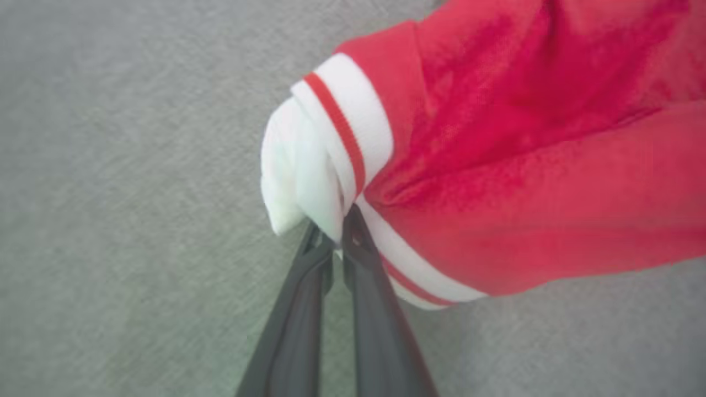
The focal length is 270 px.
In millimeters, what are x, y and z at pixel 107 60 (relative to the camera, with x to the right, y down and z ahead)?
(-128, -68, 137)

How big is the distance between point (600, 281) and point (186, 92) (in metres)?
0.203

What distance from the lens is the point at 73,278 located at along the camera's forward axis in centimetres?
11.3

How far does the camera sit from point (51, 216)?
0.120 meters

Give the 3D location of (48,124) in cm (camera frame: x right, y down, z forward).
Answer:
(-15.6, -3.4, 13.2)

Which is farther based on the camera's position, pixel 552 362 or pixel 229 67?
pixel 229 67

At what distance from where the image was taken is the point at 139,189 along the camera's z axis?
11.9 cm

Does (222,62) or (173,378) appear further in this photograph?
(222,62)

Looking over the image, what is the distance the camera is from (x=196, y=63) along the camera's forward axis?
0.131 m

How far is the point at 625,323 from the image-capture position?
4.23 inches

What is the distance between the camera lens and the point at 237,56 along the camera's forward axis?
0.130 metres

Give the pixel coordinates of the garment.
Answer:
[523,165]

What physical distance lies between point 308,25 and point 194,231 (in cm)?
10.9

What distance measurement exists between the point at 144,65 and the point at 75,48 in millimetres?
52

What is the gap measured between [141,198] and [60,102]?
3.11 inches

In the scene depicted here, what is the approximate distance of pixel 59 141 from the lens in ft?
0.422

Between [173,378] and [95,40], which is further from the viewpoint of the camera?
[95,40]

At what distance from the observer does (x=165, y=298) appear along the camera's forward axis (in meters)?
0.108
